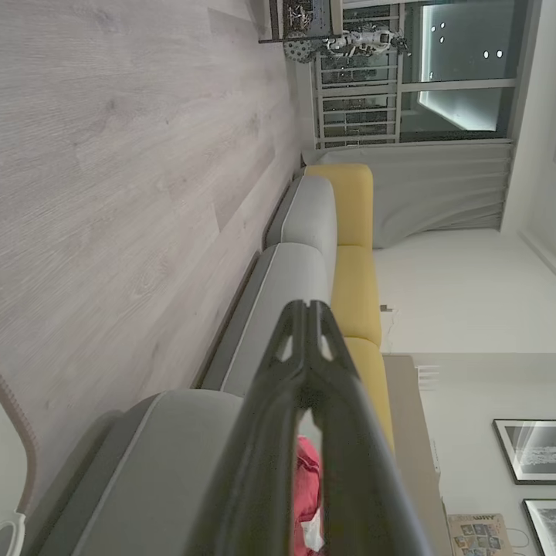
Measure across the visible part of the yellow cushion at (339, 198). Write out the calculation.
Actual span ≈ 66.9 cm
Endpoints: (339, 164), (339, 244)
Span in pixels = 244 - 164 = 80 px
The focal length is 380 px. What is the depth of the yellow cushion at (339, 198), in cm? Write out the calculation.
Distance from the camera = focal length * actual span / span in pixels = 380 * 66.9 / 80 = 317.8 cm
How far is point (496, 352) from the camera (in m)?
2.530
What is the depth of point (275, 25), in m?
2.091
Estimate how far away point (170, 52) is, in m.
1.064
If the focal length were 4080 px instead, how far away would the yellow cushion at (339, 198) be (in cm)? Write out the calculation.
Distance from the camera = focal length * actual span / span in pixels = 4080 * 66.9 / 80 = 3411.9 cm
